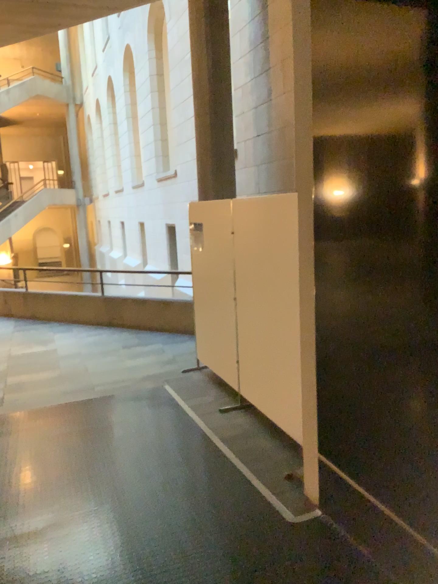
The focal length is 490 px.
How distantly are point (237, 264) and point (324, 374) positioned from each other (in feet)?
6.50

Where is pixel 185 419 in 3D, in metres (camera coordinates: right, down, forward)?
(-0.29, 1.16, 4.19)

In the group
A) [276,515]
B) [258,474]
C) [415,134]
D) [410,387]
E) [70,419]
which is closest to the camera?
[415,134]

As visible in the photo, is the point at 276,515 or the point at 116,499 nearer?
the point at 276,515

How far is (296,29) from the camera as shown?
241 centimetres

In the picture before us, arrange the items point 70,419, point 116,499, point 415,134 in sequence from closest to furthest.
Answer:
point 415,134
point 116,499
point 70,419

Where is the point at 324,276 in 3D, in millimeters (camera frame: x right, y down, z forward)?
(541, -49, 2486)

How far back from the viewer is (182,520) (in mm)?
2660

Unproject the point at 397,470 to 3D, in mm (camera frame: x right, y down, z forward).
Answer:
(757, 781, 2059)

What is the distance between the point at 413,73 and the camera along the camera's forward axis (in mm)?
1766

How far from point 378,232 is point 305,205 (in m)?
0.60

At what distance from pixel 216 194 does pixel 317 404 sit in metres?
2.69

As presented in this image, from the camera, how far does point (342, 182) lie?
7.32ft

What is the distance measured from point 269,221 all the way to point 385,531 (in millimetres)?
2162

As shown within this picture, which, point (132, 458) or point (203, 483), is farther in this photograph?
point (132, 458)

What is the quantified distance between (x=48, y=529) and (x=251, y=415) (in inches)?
83.5

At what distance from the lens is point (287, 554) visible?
7.66ft

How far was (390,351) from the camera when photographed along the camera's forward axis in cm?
202

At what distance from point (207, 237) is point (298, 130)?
8.21 feet

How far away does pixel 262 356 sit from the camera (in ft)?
13.2

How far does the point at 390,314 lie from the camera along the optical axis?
2004mm

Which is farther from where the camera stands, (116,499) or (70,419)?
(70,419)

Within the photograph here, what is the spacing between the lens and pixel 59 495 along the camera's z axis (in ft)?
9.87
